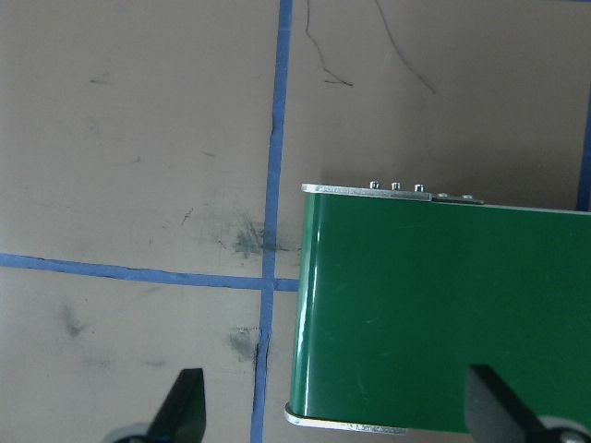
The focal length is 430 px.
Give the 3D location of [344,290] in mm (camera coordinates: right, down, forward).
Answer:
(29, 45, 277)

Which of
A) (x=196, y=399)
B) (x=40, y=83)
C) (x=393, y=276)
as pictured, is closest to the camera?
(x=196, y=399)

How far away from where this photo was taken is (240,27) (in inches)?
13.26

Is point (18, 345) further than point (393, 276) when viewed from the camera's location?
Yes

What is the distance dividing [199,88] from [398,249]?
0.20 meters

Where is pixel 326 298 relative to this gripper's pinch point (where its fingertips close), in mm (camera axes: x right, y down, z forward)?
(6, -8, 117)

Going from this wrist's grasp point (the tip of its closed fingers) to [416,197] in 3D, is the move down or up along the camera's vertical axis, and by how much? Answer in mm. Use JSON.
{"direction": "up", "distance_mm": 73}

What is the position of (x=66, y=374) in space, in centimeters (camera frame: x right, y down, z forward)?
(-20.3, 13.3, 37.0)

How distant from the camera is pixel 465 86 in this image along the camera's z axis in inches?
13.01

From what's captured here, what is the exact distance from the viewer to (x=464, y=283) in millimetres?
274

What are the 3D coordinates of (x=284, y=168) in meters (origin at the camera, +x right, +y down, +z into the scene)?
(-0.012, -0.042, 0.344)

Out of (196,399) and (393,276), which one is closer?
(196,399)

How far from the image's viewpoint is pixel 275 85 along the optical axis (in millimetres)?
339

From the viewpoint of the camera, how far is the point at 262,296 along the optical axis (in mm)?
353

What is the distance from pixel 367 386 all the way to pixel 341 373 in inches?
0.77

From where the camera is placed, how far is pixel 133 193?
353 millimetres

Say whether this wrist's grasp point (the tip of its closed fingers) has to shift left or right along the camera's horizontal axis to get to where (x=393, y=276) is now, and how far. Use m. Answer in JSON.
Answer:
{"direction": "right", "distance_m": 0.049}

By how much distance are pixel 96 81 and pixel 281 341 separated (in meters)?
0.26

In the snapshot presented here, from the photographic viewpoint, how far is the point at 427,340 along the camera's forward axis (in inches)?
10.92

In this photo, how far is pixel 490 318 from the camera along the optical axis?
10.82 inches

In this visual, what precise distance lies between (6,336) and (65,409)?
0.267 ft

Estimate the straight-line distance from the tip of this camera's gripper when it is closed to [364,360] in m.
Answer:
0.13

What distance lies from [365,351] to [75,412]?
26.9 centimetres

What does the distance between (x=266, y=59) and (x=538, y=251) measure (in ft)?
0.79

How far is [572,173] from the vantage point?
1.085 feet

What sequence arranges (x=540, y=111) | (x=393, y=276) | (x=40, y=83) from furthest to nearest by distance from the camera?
(x=40, y=83) > (x=540, y=111) > (x=393, y=276)

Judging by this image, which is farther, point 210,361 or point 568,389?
point 210,361
